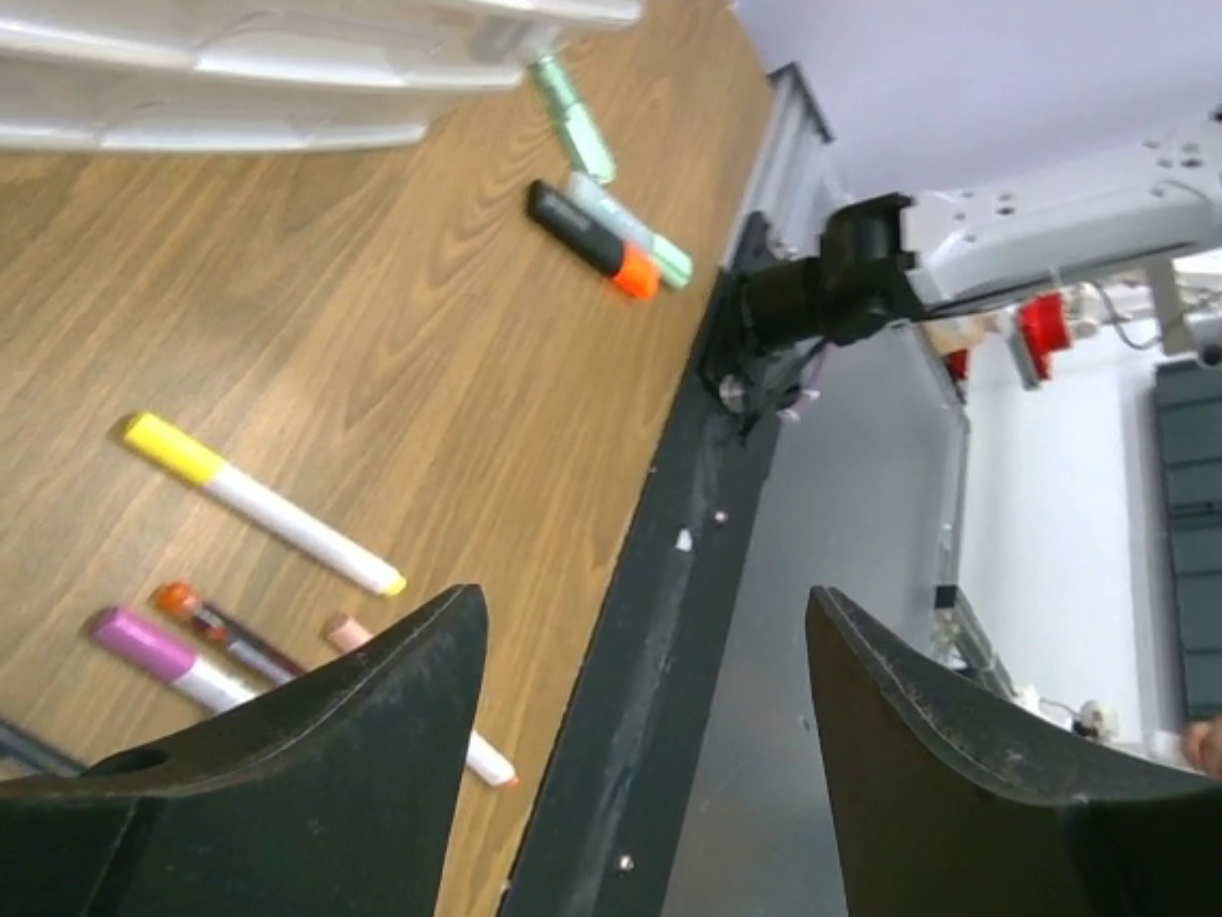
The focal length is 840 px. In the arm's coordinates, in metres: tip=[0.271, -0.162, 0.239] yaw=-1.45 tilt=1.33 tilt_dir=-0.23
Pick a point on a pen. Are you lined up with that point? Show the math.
Pen: pixel (9, 741)
Spot straight below the gripper: (112, 666)
Error right in the image ≈ -0.026 m
Error up in the image ≈ -0.024 m
Image right, in the arm's axes = (cos(yaw), sin(yaw)) = (cos(-1.45), sin(-1.45)) = (0.121, -0.993)
Image up, in the arm's axes = (-sin(yaw), cos(yaw)) = (0.993, 0.121)
Move = error right × image right + error up × image up = -0.026 × (0.121, -0.993) + (-0.024) × (0.993, 0.121) = (-0.027, 0.023) m
Goal = tip + move = (0.271, -0.162) + (-0.027, 0.023) = (0.244, -0.139) m
Distance to move = √((-0.027)² + 0.023²) = 0.035 m
Lined up (within 0.02 m)? 0.035 ≥ 0.02, so no
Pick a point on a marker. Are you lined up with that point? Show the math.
Marker: pixel (151, 437)
Spot straight below the gripper: (112, 666)
Error right in the image ≈ -0.004 m
Error up in the image ≈ 0.078 m
Image right, in the arm's axes = (cos(yaw), sin(yaw)) = (cos(-1.45), sin(-1.45)) = (0.121, -0.993)
Image up, in the arm's axes = (-sin(yaw), cos(yaw)) = (0.993, 0.121)
Move = error right × image right + error up × image up = -0.004 × (0.121, -0.993) + 0.078 × (0.993, 0.121) = (0.077, 0.013) m
Goal = tip + move = (0.271, -0.162) + (0.077, 0.013) = (0.348, -0.149) m
Distance to move = √(0.077² + 0.013²) = 0.078 m
Lined up (within 0.02 m)? 0.078 ≥ 0.02, so no
